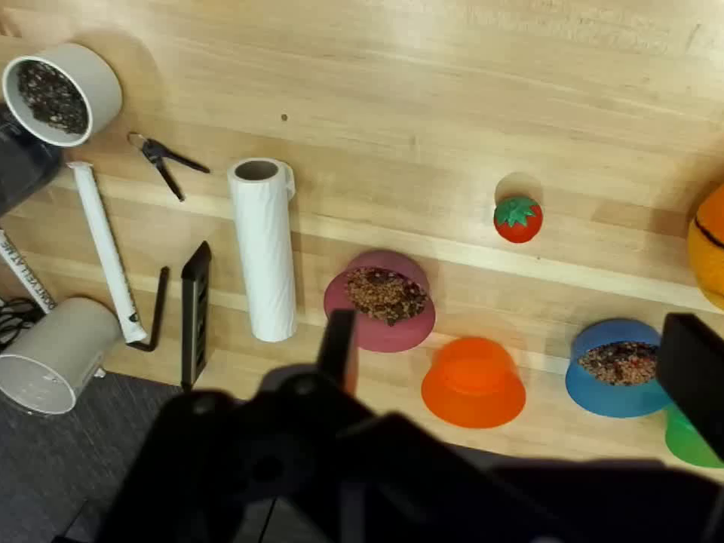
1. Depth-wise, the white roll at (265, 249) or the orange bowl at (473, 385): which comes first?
The white roll.
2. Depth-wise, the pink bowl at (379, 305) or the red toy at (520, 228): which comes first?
The red toy.
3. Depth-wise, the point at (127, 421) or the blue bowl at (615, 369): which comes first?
The blue bowl at (615, 369).
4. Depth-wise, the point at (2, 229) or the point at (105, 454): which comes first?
The point at (2, 229).
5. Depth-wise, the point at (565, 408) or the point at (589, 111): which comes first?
The point at (589, 111).
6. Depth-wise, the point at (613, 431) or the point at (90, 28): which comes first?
The point at (90, 28).
